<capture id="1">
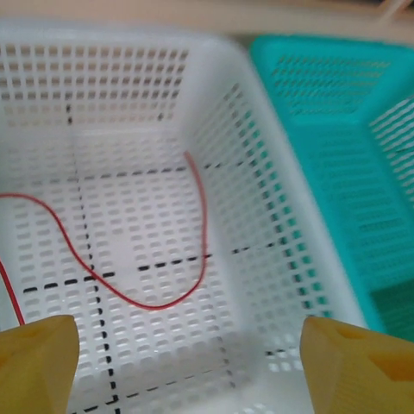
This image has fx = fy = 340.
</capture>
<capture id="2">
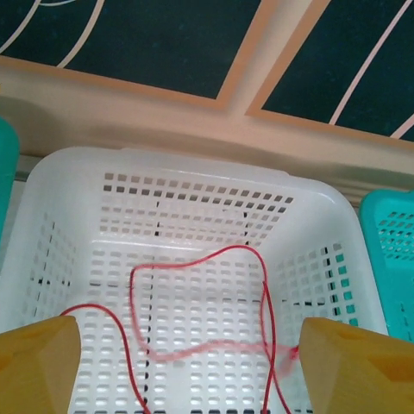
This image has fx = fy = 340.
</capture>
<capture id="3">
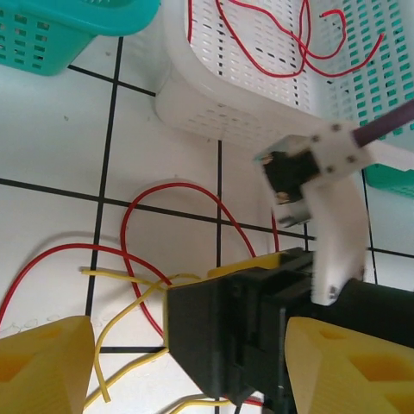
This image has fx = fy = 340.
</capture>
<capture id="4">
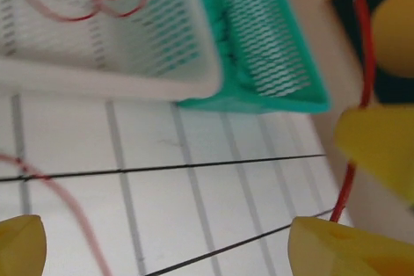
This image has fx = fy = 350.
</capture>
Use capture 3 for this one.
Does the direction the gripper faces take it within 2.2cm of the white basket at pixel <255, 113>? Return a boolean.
False
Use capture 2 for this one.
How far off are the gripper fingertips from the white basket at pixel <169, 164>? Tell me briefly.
18.8cm in a straight line.
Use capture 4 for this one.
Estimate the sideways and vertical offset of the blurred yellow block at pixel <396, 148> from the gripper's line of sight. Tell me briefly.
Shift it 7.6cm to the right and 0.9cm up.
